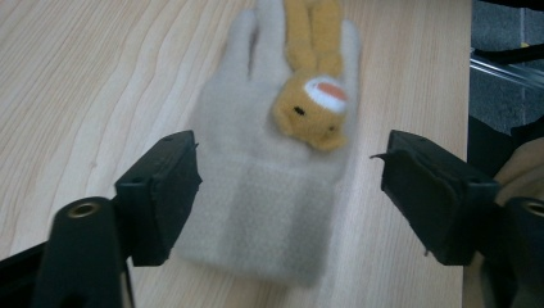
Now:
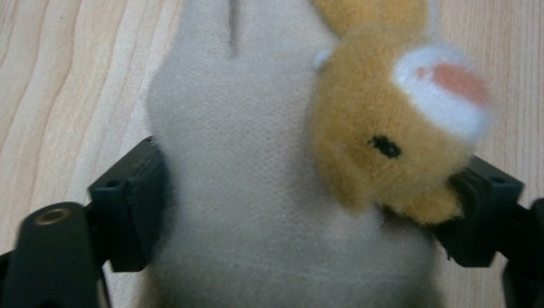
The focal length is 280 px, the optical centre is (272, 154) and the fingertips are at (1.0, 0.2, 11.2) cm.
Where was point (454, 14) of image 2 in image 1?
[372, 74]
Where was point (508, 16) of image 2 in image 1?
[400, 78]
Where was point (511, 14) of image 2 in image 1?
[401, 78]
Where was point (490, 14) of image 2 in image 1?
[391, 76]
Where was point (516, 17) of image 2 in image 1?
[404, 80]
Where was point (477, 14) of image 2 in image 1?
[384, 75]
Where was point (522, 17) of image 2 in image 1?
[407, 80]
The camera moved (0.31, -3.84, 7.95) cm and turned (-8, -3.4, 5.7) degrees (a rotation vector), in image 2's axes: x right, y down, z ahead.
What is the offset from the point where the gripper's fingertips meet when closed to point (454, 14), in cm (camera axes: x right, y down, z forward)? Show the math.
Match in image 1: (372, 74)
Lens distortion: small
Without the rotation = (372, 74) rotated by (8, 3.4, -5.7) degrees = (386, 16)
Disparity in x = 386 - 454 = -68 px
Pixels from centre = 386 - 272 = 114 px
Depth = (focal length * move right - pixels from centre * move ahead) / disparity = (280 * 0.31 - 114 * 7.95) / (-68) = (86.8 - 906.3) / (-68) = -819.5 / (-68) = 12.1 cm
Right of the camera = (x - centre x) * depth / focal length = (454 - 272) * 12.1 / 280 = 7.9 cm
Down from the camera = (y - centre y) * depth / focal length = (14 - 154) * 12.1 / 280 = -6.0 cm
From the fingertips = (right, down, depth) - fingertips = (7.9, -6.0, 12.1) - (1.0, 0.2, 11.2) = (6.9, -6.2, 0.9) cm
Between the fingers? no
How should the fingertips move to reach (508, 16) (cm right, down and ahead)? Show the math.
Match in image 1: (400, 78)
Lens distortion: small
Without the rotation = (400, 78) rotated by (8, 3.4, -5.7) degrees = (417, 16)
Disparity in x = 417 - 508 = -91 px
Pixels from centre = 417 - 272 = 145 px
Depth = (focal length * move right - pixels from centre * move ahead) / disparity = (280 * 0.31 - 145 * 7.95) / (-91) = (86.8 - 1152.75) / (-91) = -1065.95 / (-91) = 11.7 cm
Right of the camera = (x - centre x) * depth / focal length = (508 - 272) * 11.7 / 280 = 9.9 cm
Down from the camera = (y - centre y) * depth / focal length = (16 - 154) * 11.7 / 280 = -5.8 cm
From the fingertips = (right, down, depth) - fingertips = (9.9, -5.8, 11.7) - (1.0, 0.2, 11.2) = (8.9, -6.0, 0.5) cm
Between the fingers? no
